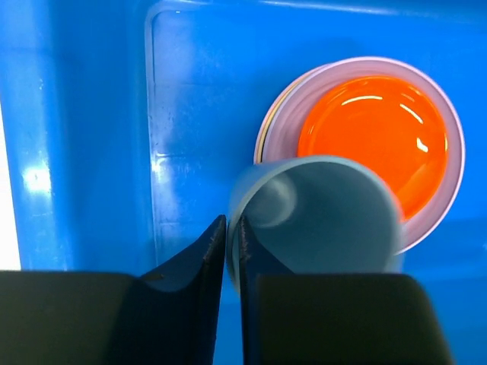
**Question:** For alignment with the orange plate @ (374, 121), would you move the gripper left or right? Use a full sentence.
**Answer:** The lateral correction needed for the orange plate @ (374, 121) is to the right.

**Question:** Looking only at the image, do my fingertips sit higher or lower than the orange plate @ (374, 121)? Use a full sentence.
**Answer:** In the image, the fingertips appear lower than the orange plate @ (374, 121).

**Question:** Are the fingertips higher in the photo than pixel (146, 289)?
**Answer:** Yes.

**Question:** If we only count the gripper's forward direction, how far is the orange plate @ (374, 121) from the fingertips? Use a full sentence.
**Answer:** Moving straight along its axis, the tool tip reaches the level of the orange plate @ (374, 121) after 15.6 centimetres.

